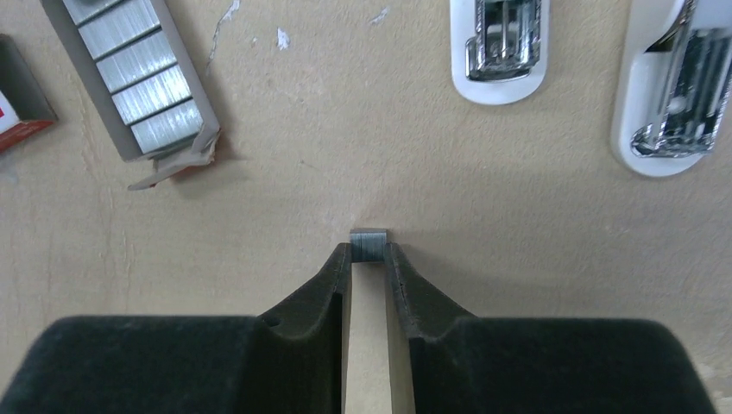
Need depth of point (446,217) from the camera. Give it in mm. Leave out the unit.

146

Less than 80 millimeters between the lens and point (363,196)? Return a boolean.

False

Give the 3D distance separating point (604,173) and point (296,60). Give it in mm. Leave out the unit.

118

